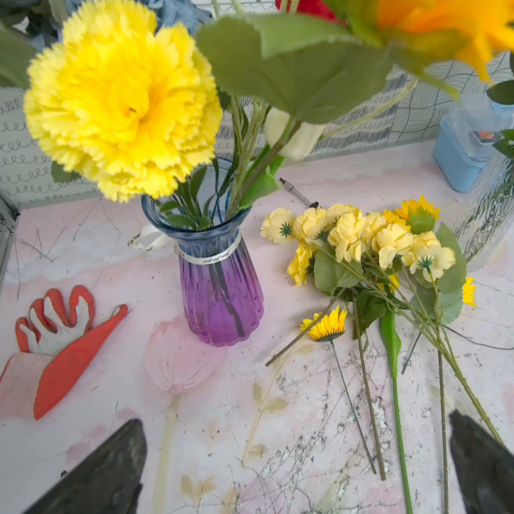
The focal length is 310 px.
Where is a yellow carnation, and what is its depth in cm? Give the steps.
Pixel: (121, 98)
Endpoints: (69, 171), (188, 32)
Apparent size = √((188 − 69)² + (171 − 32)²) = 183 px
Physical size ≈ 7.6 cm
Depth = focal length × physical size ÷ apparent size = 310 × 7.6 ÷ 183 = 12.9 cm
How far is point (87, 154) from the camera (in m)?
0.13
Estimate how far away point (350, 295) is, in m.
0.45
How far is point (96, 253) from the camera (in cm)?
50.7
